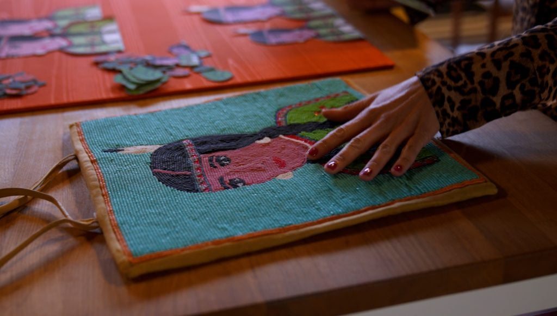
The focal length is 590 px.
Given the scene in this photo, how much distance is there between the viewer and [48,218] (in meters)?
0.77

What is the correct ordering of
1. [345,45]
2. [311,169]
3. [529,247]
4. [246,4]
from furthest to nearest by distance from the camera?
[246,4], [345,45], [311,169], [529,247]

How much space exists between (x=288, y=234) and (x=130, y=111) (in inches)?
19.5

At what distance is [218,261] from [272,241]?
68 millimetres

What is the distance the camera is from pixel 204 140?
3.01 ft

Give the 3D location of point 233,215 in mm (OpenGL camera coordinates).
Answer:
(-56, -72, -734)

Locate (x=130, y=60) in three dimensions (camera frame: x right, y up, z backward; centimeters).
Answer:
(-32, 21, -126)

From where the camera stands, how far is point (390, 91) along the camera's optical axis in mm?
935

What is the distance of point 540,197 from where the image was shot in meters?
0.80

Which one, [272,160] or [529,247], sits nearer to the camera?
[529,247]

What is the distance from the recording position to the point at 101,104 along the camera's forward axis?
3.62 ft

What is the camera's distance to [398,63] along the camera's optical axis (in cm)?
127

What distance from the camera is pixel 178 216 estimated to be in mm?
732

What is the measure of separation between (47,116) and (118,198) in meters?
0.38

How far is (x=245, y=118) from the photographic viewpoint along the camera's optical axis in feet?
3.28

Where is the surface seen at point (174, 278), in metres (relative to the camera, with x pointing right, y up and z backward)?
(-0.12, -0.14, -0.65)

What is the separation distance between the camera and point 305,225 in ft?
2.35

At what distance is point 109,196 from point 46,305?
184mm

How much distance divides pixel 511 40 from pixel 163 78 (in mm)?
653

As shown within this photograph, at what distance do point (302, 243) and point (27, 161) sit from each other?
47 cm

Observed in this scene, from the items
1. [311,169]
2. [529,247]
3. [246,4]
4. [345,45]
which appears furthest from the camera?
[246,4]

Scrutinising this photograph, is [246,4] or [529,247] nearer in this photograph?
[529,247]
